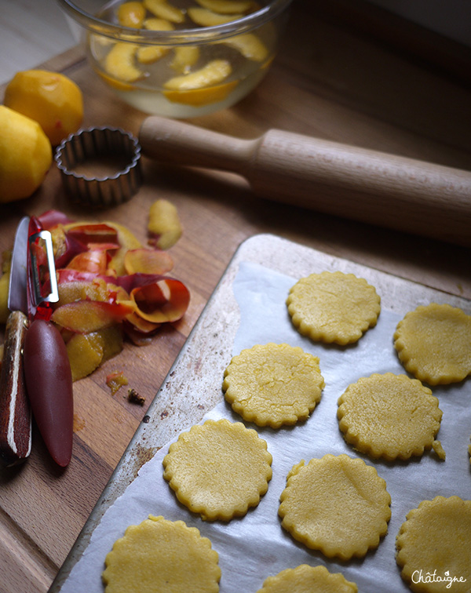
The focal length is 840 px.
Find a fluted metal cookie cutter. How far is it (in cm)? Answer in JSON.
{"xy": [101, 152], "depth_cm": 62.9}
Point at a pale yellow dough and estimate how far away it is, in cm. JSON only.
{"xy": [336, 506], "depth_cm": 44.8}
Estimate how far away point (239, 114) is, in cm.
66.6
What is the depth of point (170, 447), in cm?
46.2
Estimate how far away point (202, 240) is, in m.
0.584
